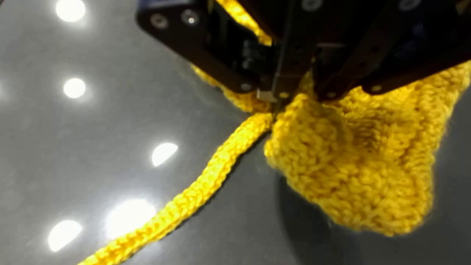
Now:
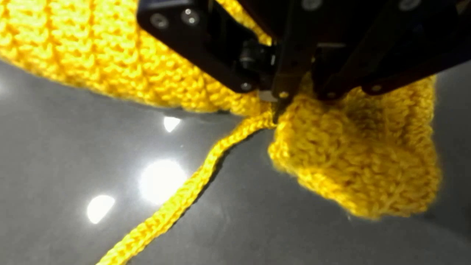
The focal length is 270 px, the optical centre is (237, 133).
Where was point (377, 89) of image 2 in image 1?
on the gripper
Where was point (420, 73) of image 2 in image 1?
on the gripper
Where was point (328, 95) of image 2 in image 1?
on the gripper
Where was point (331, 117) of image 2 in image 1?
moved
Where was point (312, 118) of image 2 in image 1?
moved
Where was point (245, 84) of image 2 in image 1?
on the gripper
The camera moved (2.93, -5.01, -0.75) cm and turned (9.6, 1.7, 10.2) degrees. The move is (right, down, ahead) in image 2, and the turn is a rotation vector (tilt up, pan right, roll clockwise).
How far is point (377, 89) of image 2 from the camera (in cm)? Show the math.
In image 1: it moves with the camera, so can't triangulate
Estimated depth ~ 11.1 cm
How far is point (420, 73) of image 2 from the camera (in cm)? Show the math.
In image 1: it moves with the camera, so can't triangulate
Estimated depth ~ 9.9 cm
